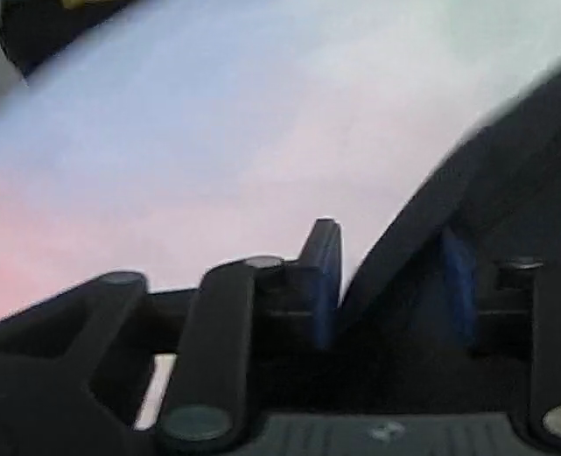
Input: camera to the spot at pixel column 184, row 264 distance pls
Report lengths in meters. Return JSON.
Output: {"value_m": 0.224}
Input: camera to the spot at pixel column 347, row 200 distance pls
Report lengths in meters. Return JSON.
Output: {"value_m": 0.216}
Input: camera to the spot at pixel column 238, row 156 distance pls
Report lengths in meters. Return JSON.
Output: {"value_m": 0.249}
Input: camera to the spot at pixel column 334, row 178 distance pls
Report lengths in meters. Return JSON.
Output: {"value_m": 0.224}
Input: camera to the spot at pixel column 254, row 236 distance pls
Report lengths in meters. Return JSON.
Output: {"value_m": 0.220}
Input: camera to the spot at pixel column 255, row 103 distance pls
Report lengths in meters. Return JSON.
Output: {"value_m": 0.264}
